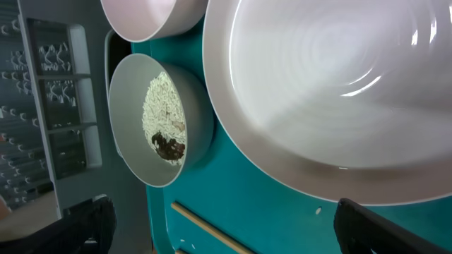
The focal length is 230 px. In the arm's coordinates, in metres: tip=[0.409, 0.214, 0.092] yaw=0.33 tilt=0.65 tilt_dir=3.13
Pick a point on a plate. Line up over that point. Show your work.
Plate: at (328, 75)
Going straight down, the gripper lands at: (297, 151)
Gap right in the picture ≈ 0.016 m
Gap up in the picture ≈ 0.055 m
Picture right, in the arm's axes = (cos(yaw), sin(yaw)) = (cos(0.33), sin(0.33)) = (0.946, 0.324)
Picture up, in the arm's axes = (-sin(yaw), cos(yaw)) = (-0.324, 0.946)
Move = gap right × picture right + gap up × picture up = 0.016 × (0.946, 0.324) + 0.055 × (-0.324, 0.946) = (-0.003, 0.057) m
New position = tip + move = (0.409, 0.214) + (-0.003, 0.057) = (0.406, 0.271) m
Distance to move = √((-0.003)² + 0.057²) = 0.057 m
Lined up before the move (within 0.02 m)? 0.057 ≥ 0.02, so no
